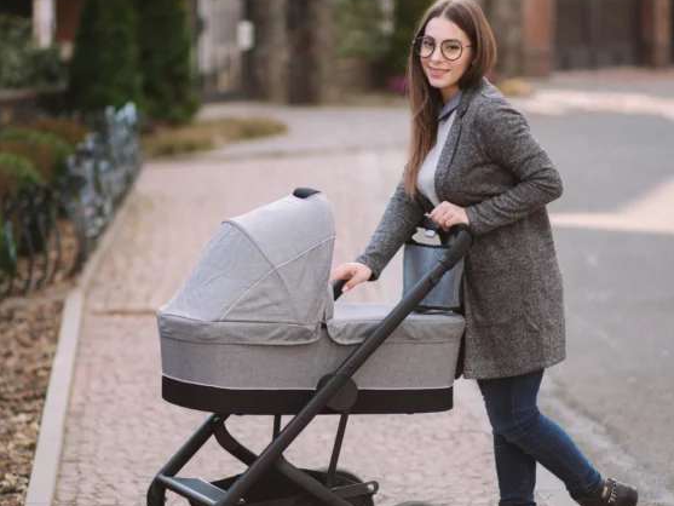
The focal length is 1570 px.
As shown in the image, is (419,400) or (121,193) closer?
(419,400)

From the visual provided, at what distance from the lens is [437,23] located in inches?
192

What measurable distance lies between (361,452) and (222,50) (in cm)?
2194

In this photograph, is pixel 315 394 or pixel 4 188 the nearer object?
pixel 315 394

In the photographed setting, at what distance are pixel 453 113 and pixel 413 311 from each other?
2.08 ft

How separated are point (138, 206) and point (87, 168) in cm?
293

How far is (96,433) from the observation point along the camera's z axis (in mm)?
7038

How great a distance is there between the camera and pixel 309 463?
655cm

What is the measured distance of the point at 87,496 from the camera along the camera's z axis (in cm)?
604

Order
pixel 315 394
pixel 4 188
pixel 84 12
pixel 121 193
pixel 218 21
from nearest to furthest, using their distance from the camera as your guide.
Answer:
pixel 315 394 < pixel 4 188 < pixel 121 193 < pixel 84 12 < pixel 218 21

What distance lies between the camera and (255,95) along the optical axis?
91.7 ft

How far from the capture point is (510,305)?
4875 mm

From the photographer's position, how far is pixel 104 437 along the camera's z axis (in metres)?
6.98

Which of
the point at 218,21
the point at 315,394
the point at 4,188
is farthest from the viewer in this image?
the point at 218,21

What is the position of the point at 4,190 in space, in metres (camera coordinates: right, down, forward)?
(-2.33, -0.44, 10.98)

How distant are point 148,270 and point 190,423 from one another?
3.99 metres

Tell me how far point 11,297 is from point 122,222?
3.33 m

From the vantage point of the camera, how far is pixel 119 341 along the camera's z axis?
9.01 m

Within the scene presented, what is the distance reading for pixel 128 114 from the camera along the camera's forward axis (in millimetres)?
15727

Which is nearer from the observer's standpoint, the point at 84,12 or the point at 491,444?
the point at 491,444

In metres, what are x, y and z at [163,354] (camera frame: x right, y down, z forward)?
(-0.52, 0.30, 4.70)

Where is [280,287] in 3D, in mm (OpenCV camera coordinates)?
(-164, 99, 4512)

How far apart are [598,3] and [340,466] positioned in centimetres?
3030
